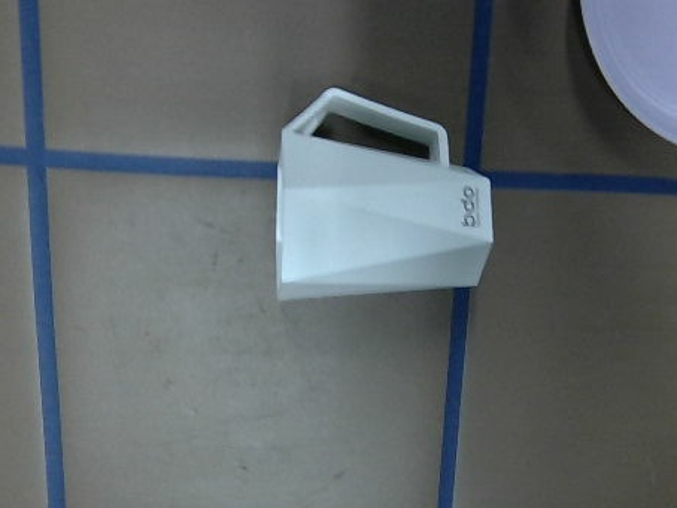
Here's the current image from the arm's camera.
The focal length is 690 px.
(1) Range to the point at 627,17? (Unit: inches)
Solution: Roughly 14.8 in
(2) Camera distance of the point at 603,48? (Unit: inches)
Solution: Roughly 14.5 in
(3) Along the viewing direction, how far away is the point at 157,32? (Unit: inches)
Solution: Roughly 14.7 in
